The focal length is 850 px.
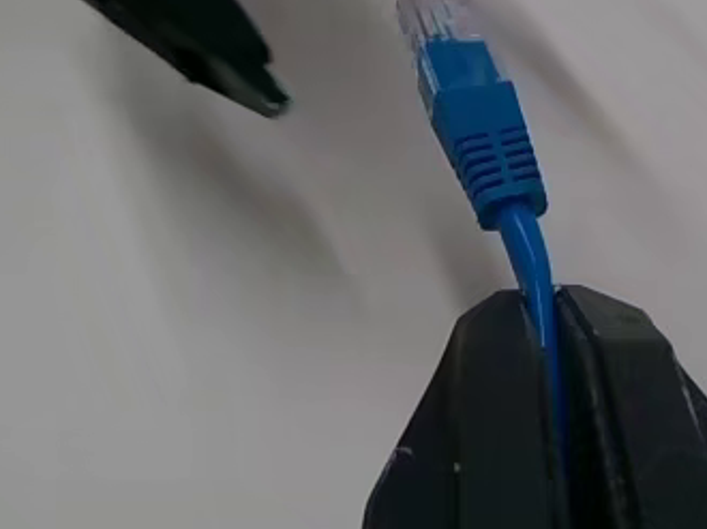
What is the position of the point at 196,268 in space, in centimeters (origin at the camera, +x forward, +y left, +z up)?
(17.0, 3.0, -0.1)

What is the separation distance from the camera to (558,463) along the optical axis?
66 millimetres

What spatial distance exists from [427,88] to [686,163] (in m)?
0.096

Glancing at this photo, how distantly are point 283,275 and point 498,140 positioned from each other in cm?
6.9

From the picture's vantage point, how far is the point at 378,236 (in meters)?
0.174

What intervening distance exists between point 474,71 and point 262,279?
0.069 m

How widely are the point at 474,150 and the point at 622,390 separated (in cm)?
4.9

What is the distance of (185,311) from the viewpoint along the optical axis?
0.165m

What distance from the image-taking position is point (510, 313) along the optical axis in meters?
0.083

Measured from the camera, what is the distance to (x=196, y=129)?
0.188 meters

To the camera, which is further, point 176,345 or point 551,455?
point 176,345

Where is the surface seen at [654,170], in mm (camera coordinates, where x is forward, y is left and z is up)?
(189, -70, 22)

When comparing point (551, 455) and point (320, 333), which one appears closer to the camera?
point (551, 455)

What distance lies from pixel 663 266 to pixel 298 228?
77 mm

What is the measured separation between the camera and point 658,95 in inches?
7.97

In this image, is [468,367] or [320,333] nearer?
[468,367]

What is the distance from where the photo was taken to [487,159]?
111 mm

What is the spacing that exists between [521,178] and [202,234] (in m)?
0.083

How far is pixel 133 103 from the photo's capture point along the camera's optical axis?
19.2 cm

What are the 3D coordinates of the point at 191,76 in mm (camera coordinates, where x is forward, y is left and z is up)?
(146, 27, 32)

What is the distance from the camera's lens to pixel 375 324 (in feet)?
0.537
